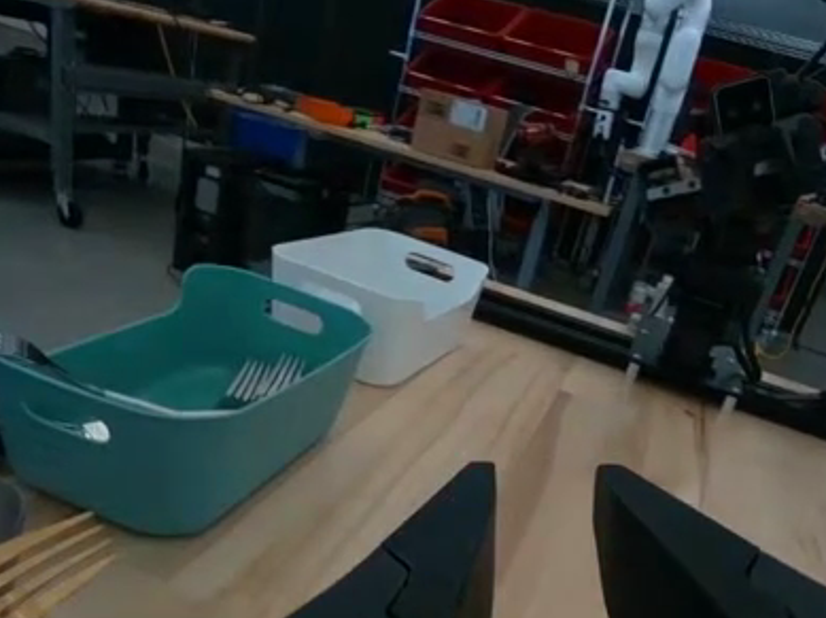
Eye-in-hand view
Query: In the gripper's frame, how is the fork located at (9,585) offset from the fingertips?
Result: left 158 mm, down 74 mm and forward 78 mm
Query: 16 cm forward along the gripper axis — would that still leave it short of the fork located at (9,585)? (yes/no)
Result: no
